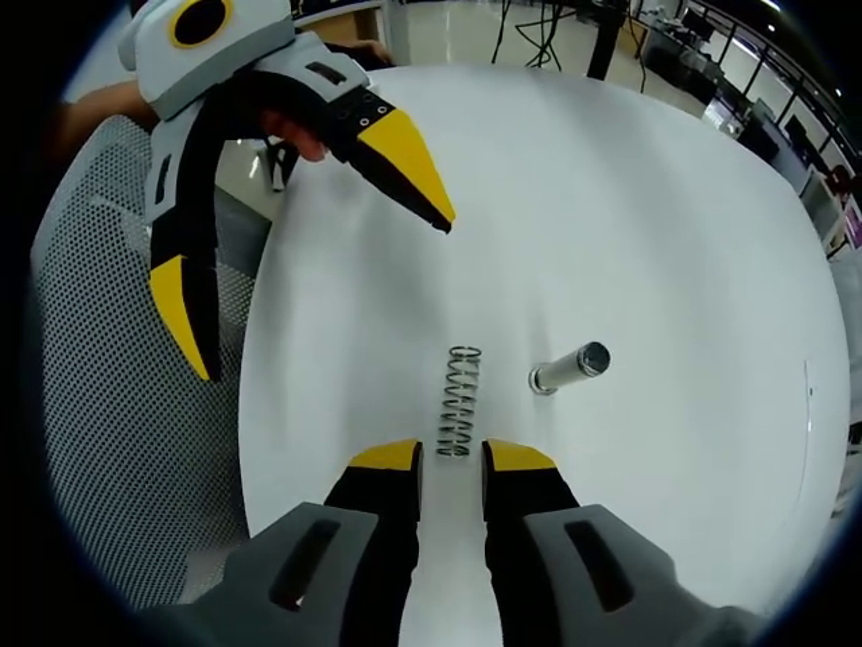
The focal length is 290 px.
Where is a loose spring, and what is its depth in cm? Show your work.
Position in the image: (461, 401)
Opposite edges: (442, 400), (476, 403)
Size in pixels = √((476 − 442)² + (403 − 400)²) = 34 px
Physical size ≈ 1.6 cm
Distance = focal length × physical size ÷ size in pixels = 290 × 1.6 ÷ 34 = 13.6 cm
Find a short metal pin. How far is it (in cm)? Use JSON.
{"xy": [571, 367], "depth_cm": 8.8}
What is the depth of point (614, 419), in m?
0.126
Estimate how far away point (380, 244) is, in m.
0.167
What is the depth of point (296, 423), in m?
0.132
